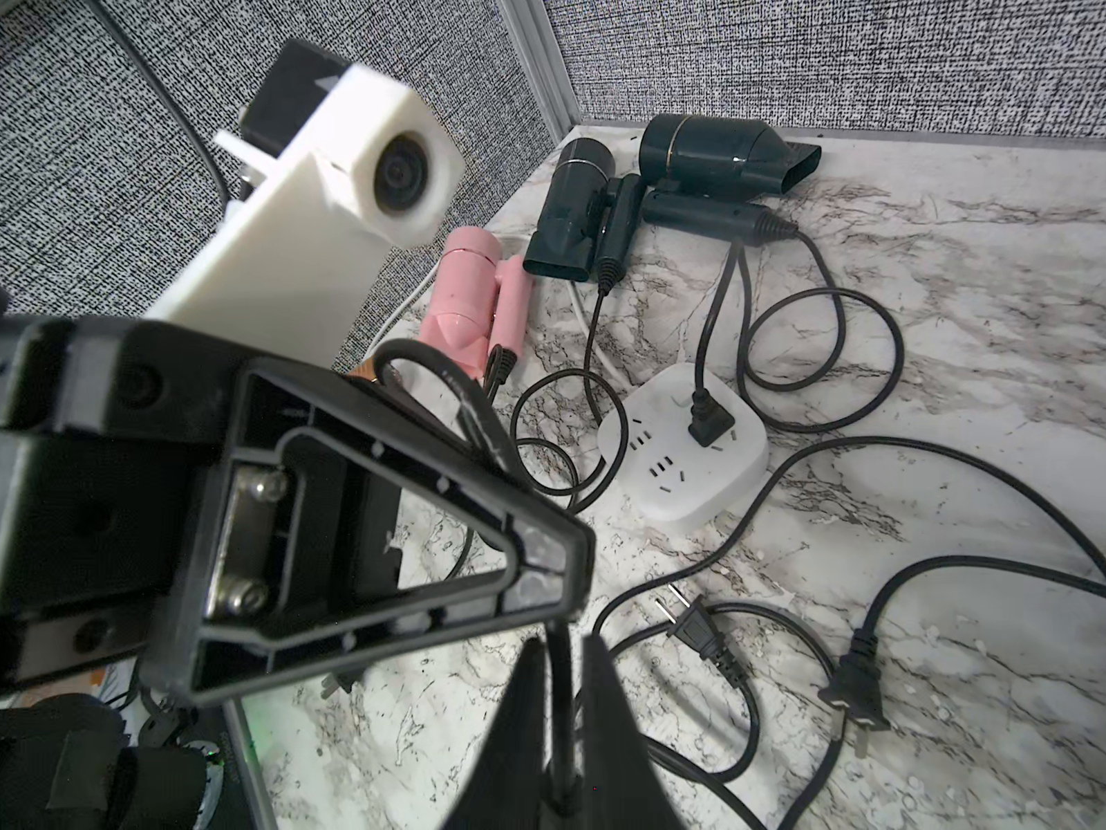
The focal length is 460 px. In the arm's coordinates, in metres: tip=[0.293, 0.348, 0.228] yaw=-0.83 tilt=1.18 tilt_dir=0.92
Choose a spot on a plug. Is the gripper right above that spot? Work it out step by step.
Plug: pixel (851, 696)
Spot straight below the gripper: (567, 667)
Gap right in the picture ≈ 0.068 m
Gap up in the picture ≈ 0.019 m, after correcting for the viewing angle (in raw pixels, the point is below the landing spot)
Picture right, in the arm's axes = (cos(yaw), sin(yaw)) = (cos(-0.83), sin(-0.83)) = (0.675, -0.738)
Picture up, in the arm's axes = (-sin(yaw), cos(yaw)) = (0.738, 0.675)
Move = gap right × picture right + gap up × picture up = 0.068 × (0.675, -0.738) + 0.019 × (0.738, 0.675) = (0.060, -0.037) m
Target = tip + move = (0.293, 0.348) + (0.060, -0.037) = (0.353, 0.311) m
Length of the move = √(0.060² + (-0.037)²) = 0.070 m
Lined up (within 0.02 m)? 0.070 ≥ 0.02, so no
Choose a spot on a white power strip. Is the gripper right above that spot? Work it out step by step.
White power strip: pixel (680, 479)
Spot straight below the gripper: (567, 667)
Gap right in the picture ≈ 0.005 m
Gap up in the picture ≈ 0.138 m
Picture right, in the arm's axes = (cos(yaw), sin(yaw)) = (cos(-0.83), sin(-0.83)) = (0.675, -0.738)
Picture up, in the arm's axes = (-sin(yaw), cos(yaw)) = (0.738, 0.675)
Move = gap right × picture right + gap up × picture up = 0.005 × (0.675, -0.738) + 0.138 × (0.738, 0.675) = (0.105, 0.089) m
Target = tip + move = (0.293, 0.348) + (0.105, 0.089) = (0.398, 0.437) m
Length of the move = √(0.105² + 0.089²) = 0.138 m
Lined up (within 0.02 m)? 0.138 ≥ 0.02, so no
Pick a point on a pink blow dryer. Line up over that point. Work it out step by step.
Pink blow dryer: pixel (473, 324)
Spot straight below the gripper: (567, 667)
Gap right in the picture ≈ -0.167 m
Gap up in the picture ≈ 0.327 m
Picture right, in the arm's axes = (cos(yaw), sin(yaw)) = (cos(-0.83), sin(-0.83)) = (0.675, -0.738)
Picture up, in the arm's axes = (-sin(yaw), cos(yaw)) = (0.738, 0.675)
Move = gap right × picture right + gap up × picture up = -0.167 × (0.675, -0.738) + 0.327 × (0.738, 0.675) = (0.129, 0.344) m
Target = tip + move = (0.293, 0.348) + (0.129, 0.344) = (0.422, 0.692) m
Length of the move = √(0.129² + 0.344²) = 0.367 m
Lined up before moving (within 0.02 m)? 0.367 ≥ 0.02, so no
